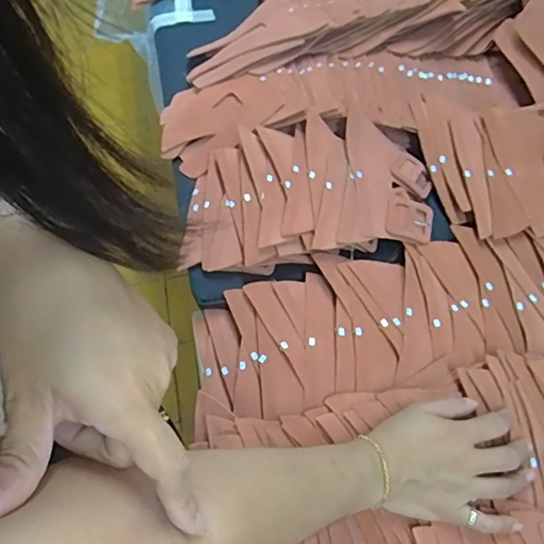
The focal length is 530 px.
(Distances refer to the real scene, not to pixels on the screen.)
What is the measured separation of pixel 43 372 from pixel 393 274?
0.402m

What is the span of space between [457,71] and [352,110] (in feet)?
0.525

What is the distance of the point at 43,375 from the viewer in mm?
219

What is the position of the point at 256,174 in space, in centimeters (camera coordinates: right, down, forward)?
(-1.7, -10.5, 58.3)

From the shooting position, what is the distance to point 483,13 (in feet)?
2.140

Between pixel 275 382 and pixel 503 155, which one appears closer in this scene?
pixel 275 382

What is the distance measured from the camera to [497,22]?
65.8cm

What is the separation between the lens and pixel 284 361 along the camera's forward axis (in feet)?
1.716

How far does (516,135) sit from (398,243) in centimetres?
18.6

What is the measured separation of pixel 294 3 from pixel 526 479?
0.635m

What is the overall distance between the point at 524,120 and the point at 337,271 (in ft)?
0.918

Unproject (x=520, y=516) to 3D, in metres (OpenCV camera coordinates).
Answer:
(0.210, 0.207, 0.432)

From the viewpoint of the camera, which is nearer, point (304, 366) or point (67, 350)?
point (67, 350)

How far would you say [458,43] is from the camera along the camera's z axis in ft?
2.129

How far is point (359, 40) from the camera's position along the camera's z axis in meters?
0.672

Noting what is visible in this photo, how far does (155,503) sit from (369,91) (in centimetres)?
51.9

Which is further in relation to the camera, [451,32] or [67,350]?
[451,32]

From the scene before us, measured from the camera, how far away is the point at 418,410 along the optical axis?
45.0 centimetres

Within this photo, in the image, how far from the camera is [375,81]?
24.83 inches

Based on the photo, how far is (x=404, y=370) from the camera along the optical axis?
1.657ft

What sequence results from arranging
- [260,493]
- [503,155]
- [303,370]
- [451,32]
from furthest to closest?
[451,32], [503,155], [303,370], [260,493]

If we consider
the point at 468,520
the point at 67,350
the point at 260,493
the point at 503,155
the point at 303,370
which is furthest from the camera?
the point at 503,155

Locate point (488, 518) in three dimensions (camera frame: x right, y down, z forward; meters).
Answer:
(0.178, 0.203, 0.422)
